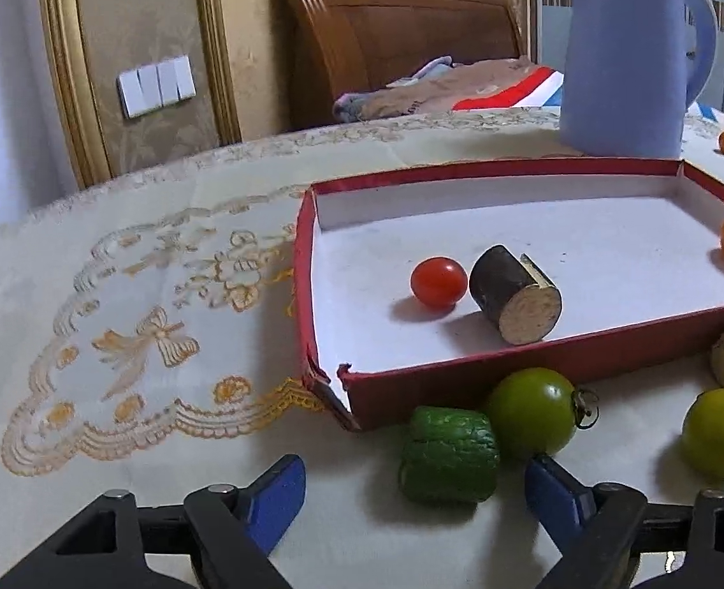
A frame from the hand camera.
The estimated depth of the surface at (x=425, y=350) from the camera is 21.6 centimetres.
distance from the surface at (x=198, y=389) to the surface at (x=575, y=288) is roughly 20.3 centimetres
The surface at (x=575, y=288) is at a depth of 24.7 centimetres.
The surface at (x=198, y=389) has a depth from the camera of 21.1 centimetres.
